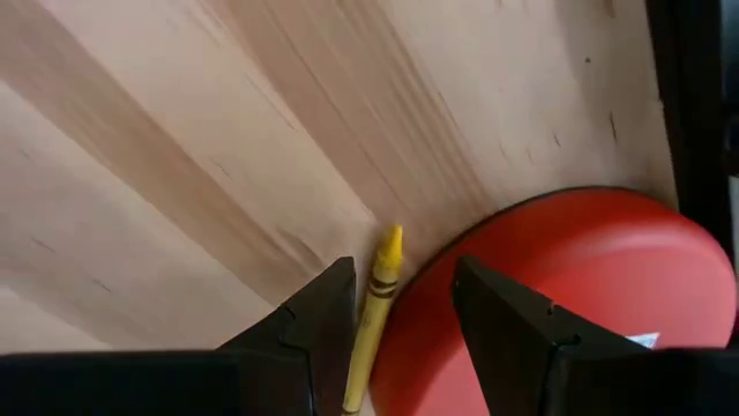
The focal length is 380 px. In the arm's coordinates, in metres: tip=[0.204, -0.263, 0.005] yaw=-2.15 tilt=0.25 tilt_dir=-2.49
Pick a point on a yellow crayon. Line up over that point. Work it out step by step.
Yellow crayon: pixel (386, 270)
Going straight down, the gripper lands at: (398, 245)
Offset right in the picture: about -0.005 m
Offset up in the picture: about -0.008 m
Picture right, in the arm's axes = (cos(yaw), sin(yaw)) = (cos(-2.15), sin(-2.15)) = (-0.547, -0.837)
Picture up, in the arm's axes = (-sin(yaw), cos(yaw)) = (0.837, -0.547)
Move = offset right * picture right + offset up * picture up = -0.005 * (-0.547, -0.837) + (-0.008) * (0.837, -0.547) = (-0.004, 0.009) m
Target = tip + move = (0.204, -0.263) + (-0.004, 0.009) = (0.200, -0.254) m
Length of the move = sqrt((-0.004)^2 + 0.009^2) = 0.010 m
Lined up before the move (within 0.02 m)? 0.010 < 0.02, so yes
